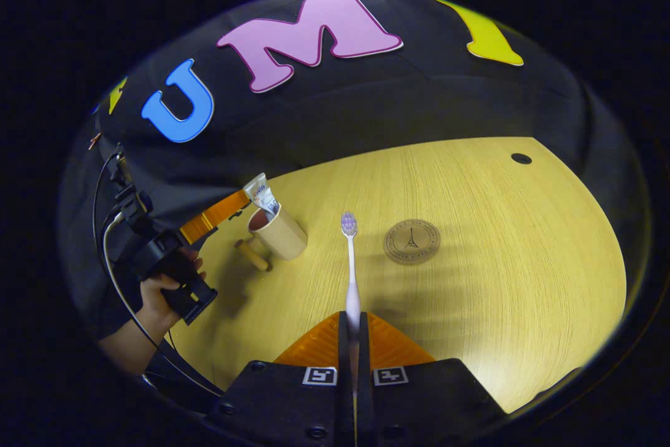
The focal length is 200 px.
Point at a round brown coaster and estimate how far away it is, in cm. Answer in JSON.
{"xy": [410, 242], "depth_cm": 31.3}
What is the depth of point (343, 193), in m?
0.476
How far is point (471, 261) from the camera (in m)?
0.247
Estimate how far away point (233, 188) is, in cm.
71.8
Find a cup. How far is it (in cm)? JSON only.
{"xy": [278, 234], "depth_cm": 33.1}
